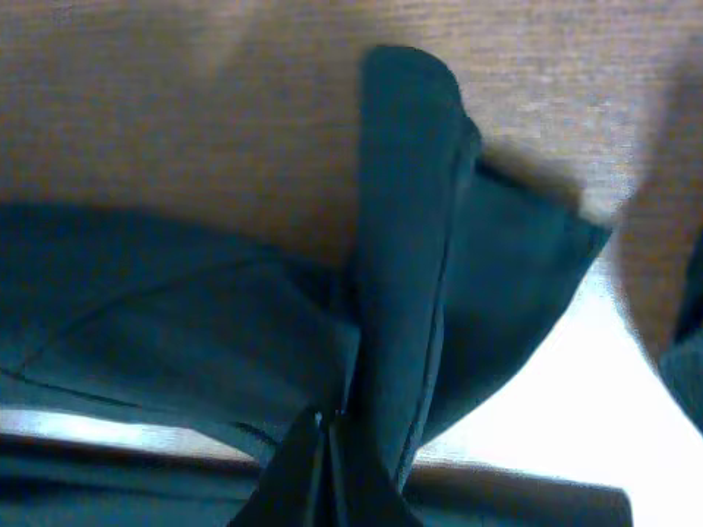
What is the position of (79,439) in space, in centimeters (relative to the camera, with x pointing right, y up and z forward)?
(-13.9, -9.0, 23.3)

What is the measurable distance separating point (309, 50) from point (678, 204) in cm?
14.3

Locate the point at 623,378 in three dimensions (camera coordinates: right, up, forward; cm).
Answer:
(10.8, -4.6, 19.4)

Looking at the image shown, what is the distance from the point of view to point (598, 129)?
0.170 m

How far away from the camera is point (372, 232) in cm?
18.2

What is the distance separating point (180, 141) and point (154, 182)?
21 millimetres

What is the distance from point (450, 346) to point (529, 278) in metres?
0.039

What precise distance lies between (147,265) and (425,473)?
15.4cm

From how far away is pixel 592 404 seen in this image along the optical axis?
19.8cm

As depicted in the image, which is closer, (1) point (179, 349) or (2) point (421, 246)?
(2) point (421, 246)

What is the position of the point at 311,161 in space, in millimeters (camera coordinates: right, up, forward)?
(-16, 40, 184)

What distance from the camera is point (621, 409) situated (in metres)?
0.197

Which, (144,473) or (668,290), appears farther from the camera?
(144,473)

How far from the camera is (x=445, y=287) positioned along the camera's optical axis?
0.183 meters

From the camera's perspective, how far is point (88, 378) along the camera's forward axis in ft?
0.693

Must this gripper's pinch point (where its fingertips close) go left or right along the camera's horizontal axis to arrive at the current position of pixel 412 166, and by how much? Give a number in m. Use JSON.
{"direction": "right", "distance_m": 0.027}

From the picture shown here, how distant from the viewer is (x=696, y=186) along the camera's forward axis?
17.2cm

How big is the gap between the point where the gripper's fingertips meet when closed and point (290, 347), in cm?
10.6

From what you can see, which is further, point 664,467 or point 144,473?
point 144,473

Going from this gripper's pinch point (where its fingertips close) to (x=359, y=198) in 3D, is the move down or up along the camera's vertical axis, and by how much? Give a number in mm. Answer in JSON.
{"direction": "up", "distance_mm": 60}

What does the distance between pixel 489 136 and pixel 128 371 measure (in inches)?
7.16

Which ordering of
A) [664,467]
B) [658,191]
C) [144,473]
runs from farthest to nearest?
1. [144,473]
2. [664,467]
3. [658,191]

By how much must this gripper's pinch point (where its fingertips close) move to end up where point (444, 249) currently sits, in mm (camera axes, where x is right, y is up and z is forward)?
(40, 40, 84)

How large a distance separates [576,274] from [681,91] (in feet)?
0.229

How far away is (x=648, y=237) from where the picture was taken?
0.585ft

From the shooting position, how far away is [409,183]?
0.575ft

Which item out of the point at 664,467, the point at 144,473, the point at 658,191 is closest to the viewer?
the point at 658,191
